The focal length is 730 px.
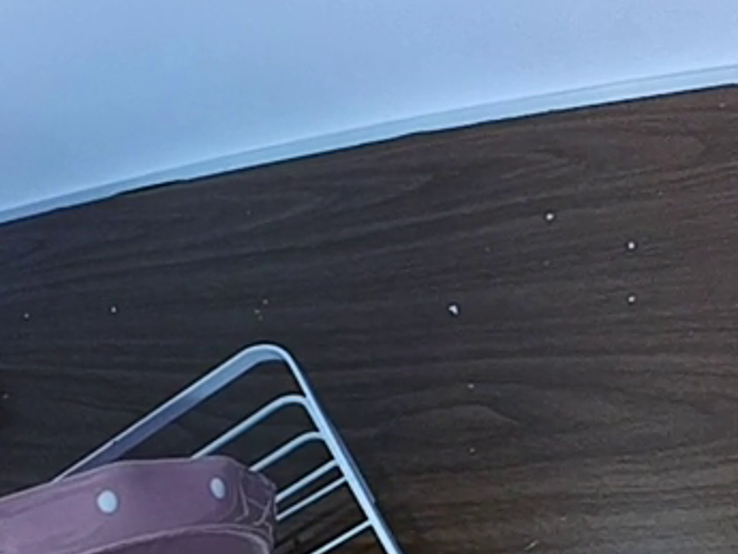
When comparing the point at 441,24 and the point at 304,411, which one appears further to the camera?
the point at 441,24

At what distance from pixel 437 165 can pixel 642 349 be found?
8.23 inches

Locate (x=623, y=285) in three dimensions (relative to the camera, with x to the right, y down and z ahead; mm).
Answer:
(146, 5, 398)

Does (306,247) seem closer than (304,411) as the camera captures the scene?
No

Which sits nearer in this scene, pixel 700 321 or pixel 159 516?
pixel 159 516

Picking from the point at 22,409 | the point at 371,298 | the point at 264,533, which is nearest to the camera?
the point at 264,533

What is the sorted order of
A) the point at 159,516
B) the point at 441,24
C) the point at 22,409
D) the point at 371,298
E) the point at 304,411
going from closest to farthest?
the point at 159,516
the point at 304,411
the point at 371,298
the point at 441,24
the point at 22,409

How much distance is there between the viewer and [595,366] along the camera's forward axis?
1.237 feet

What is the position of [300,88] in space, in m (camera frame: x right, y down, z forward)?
(-0.053, -0.149, 0.561)

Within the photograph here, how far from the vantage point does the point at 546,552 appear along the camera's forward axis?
0.33 m

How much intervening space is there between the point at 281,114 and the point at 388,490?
33.4 cm

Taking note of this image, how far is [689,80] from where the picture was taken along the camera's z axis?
46.9 cm

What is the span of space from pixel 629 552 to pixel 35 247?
59.1cm

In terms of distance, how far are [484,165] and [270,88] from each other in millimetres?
188

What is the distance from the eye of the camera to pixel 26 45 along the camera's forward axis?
1.829 feet

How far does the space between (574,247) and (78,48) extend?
1.393 ft

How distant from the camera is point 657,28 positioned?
0.46m

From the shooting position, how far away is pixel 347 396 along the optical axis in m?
0.43

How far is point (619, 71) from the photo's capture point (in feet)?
1.64

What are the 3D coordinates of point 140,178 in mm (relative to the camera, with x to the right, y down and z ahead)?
(-215, -93, 656)

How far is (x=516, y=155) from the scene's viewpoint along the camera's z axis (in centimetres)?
48.9

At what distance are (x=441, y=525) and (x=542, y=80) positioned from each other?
1.080 feet

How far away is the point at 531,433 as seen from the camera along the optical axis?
0.37m
